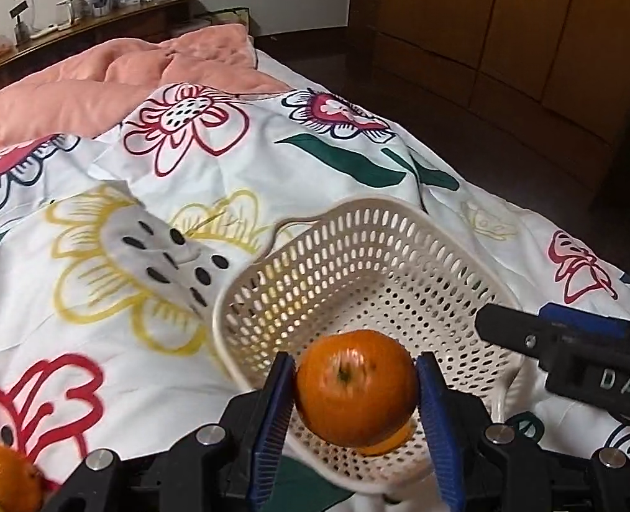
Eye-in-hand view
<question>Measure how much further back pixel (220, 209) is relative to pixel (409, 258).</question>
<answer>93 millimetres</answer>
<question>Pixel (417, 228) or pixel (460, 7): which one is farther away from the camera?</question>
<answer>pixel (460, 7)</answer>
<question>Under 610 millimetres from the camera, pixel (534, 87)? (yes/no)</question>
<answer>no</answer>
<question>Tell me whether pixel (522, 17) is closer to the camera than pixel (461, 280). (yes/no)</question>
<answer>no</answer>
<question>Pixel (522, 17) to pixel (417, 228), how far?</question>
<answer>1636 millimetres</answer>
